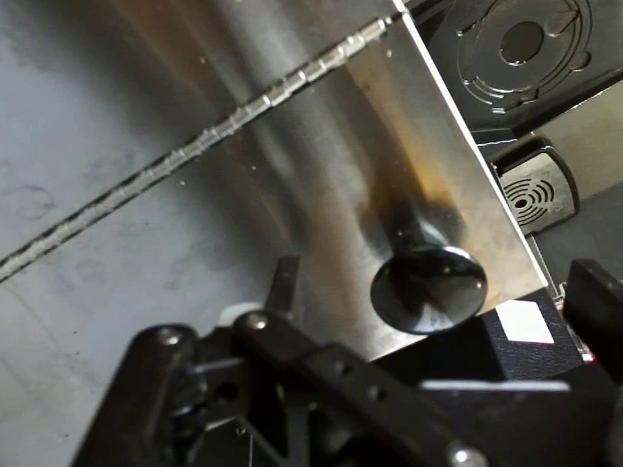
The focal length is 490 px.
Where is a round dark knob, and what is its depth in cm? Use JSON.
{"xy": [429, 284], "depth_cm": 15.9}
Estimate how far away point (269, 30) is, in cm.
12.8
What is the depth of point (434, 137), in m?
0.149
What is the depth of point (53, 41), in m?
0.126
